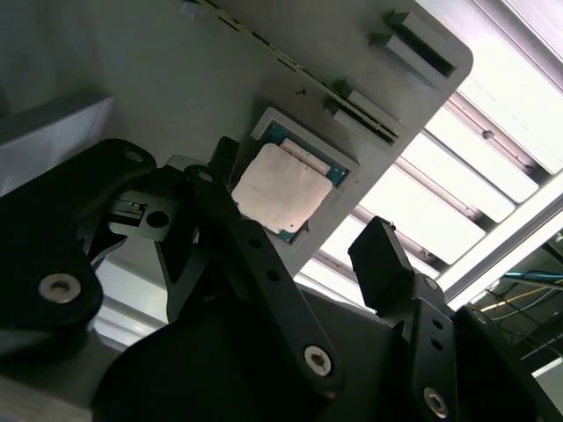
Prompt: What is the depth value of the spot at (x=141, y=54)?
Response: 16.5 centimeters

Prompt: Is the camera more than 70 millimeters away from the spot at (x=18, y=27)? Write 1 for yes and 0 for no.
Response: 1

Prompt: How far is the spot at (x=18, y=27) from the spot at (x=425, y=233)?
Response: 24.4 centimeters

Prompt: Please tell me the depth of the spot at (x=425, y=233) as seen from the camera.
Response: 22.1 centimeters

